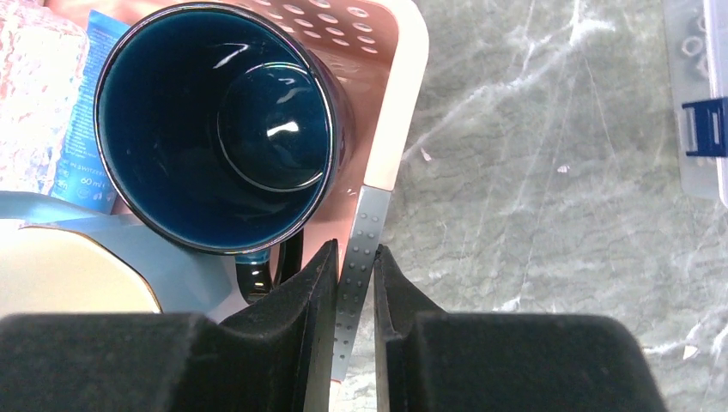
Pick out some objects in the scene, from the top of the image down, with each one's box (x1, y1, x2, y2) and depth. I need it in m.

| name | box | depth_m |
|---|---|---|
| clear plastic container | [664, 0, 728, 206] | 0.170 |
| clear plastic packet | [0, 0, 89, 195] | 0.182 |
| dark blue mug | [94, 3, 354, 273] | 0.196 |
| blue tube | [50, 11, 129, 214] | 0.189 |
| light blue mug | [0, 191, 245, 321] | 0.134 |

